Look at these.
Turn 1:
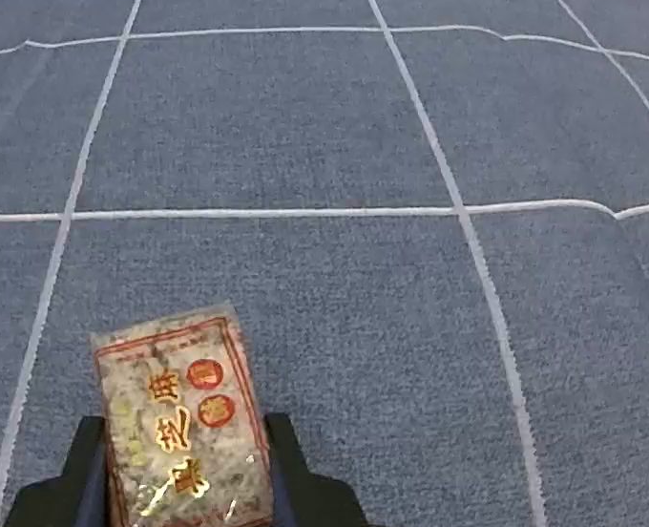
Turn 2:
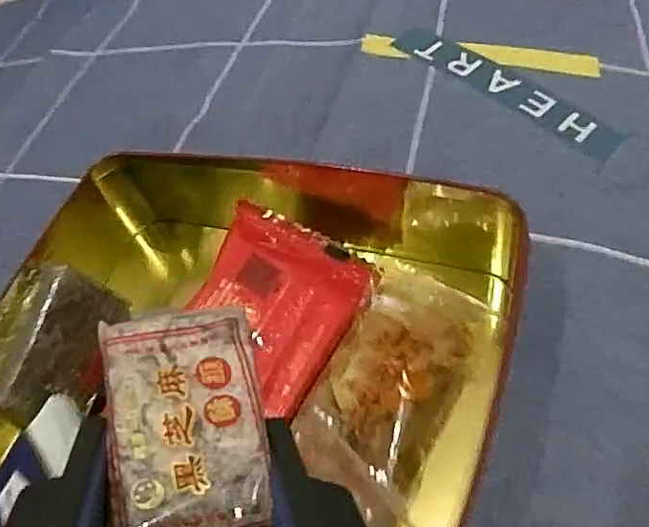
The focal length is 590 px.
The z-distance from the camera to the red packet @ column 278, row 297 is 20.6 centimeters.
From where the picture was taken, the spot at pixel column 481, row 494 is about 17.6 centimeters away.
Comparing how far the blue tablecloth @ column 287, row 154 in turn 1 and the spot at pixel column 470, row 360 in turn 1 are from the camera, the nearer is the spot at pixel column 470, row 360 in turn 1.
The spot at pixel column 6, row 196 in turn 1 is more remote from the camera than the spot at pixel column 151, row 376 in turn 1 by 6.7 centimeters.
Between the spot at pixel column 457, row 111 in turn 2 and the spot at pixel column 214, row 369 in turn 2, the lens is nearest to the spot at pixel column 214, row 369 in turn 2.
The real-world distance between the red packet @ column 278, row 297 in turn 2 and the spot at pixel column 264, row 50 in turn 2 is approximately 20.0 centimeters.
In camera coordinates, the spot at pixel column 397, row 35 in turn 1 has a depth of 26.4 centimeters.
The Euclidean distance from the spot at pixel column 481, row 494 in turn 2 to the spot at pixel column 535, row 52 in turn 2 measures 23.1 centimeters.
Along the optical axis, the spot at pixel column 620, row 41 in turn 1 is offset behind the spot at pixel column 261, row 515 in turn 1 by 18.7 centimeters.
